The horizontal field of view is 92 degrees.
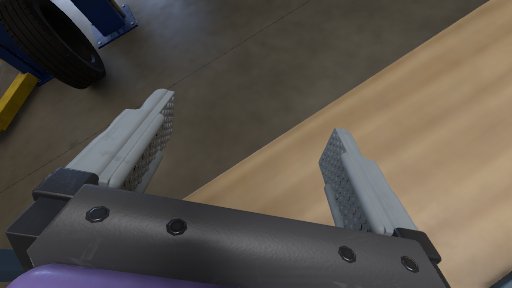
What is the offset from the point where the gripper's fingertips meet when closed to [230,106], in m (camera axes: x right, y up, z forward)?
(-0.156, 0.224, 1.395)

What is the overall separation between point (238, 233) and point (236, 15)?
7.021 feet

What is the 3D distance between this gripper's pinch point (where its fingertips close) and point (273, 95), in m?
1.388

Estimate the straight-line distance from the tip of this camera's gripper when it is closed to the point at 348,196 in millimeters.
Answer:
67

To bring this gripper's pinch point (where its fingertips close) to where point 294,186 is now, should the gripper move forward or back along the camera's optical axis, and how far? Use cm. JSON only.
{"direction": "forward", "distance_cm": 19.5}

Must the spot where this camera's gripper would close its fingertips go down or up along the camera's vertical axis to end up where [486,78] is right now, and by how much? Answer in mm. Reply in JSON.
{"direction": "up", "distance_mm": 83}

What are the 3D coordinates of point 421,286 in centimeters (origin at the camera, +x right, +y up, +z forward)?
(4.1, -3.5, 6.1)

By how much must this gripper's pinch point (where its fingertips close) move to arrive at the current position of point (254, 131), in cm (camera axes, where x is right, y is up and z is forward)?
(-0.7, 6.3, 127.2)

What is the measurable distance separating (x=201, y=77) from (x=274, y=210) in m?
1.542

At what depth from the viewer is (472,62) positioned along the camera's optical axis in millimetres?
368

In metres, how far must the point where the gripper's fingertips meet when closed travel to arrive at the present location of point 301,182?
0.215

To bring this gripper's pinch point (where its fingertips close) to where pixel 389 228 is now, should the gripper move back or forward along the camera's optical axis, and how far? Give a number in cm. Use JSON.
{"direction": "back", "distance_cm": 6.3}

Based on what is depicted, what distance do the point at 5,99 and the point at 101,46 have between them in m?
0.825

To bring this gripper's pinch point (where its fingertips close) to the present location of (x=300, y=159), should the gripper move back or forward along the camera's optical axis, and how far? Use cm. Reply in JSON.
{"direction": "forward", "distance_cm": 21.0}

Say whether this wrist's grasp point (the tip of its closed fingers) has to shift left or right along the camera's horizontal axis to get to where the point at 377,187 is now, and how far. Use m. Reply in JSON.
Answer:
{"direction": "right", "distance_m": 0.054}

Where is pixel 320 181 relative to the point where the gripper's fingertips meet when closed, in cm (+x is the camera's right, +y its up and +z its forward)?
(9.0, -6.0, 18.9)

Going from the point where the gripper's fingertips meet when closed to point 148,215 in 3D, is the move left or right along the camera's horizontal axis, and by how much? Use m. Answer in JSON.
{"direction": "left", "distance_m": 0.024}

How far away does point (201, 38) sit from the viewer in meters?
1.914

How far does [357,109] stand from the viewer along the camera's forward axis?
378mm

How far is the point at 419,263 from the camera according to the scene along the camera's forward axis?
6.7 cm
